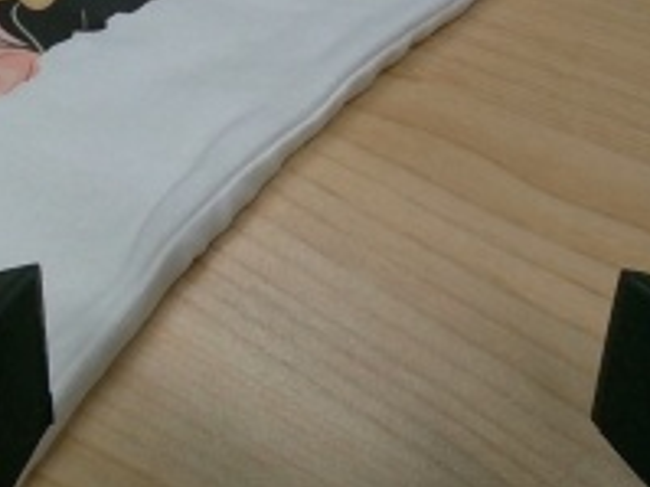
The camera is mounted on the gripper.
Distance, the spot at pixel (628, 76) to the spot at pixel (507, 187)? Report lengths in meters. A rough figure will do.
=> approximately 0.05 meters
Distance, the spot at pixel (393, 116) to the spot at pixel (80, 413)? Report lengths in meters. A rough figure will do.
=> approximately 0.10 meters
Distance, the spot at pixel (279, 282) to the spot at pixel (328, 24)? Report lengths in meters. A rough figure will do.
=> approximately 0.08 meters
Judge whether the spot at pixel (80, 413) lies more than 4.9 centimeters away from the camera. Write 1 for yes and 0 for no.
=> 1
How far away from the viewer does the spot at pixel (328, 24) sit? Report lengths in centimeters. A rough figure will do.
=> approximately 18 centimeters
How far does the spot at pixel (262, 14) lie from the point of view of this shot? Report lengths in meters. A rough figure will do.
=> approximately 0.19 meters
